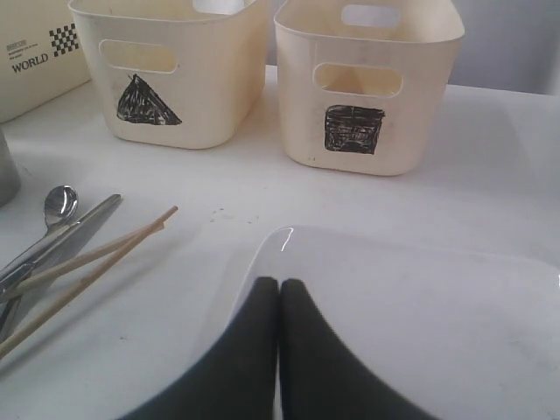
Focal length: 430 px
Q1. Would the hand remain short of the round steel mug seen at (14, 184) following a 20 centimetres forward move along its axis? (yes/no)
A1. Yes.

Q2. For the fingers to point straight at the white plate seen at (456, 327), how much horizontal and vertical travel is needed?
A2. Right: 13.0 centimetres, down: 12.9 centimetres.

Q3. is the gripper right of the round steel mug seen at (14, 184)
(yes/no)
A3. Yes.

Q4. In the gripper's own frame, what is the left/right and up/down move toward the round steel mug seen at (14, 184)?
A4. Left: 26.1 centimetres, down: 7.4 centimetres.

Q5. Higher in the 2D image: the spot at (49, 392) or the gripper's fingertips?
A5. The gripper's fingertips.

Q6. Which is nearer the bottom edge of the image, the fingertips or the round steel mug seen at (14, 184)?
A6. The fingertips.

